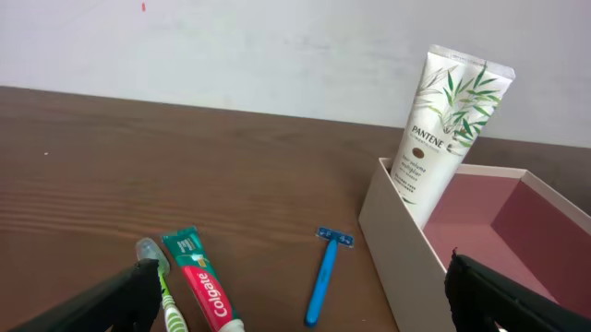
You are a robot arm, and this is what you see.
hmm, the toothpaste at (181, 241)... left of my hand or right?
left
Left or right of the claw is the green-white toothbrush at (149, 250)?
left
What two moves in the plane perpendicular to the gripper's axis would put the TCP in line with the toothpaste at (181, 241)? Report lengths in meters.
left 0.113 m, down 0.120 m
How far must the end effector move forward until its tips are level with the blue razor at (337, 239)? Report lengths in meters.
about 0.193 m
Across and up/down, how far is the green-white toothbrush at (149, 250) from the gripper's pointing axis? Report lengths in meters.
left 0.129 m, down 0.108 m
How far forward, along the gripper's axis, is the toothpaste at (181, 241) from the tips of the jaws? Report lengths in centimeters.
about 15.7 cm
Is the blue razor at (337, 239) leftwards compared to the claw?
nope
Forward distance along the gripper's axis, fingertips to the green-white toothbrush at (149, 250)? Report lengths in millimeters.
about 130 mm
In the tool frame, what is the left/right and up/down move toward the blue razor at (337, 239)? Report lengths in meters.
right 0.044 m, down 0.147 m
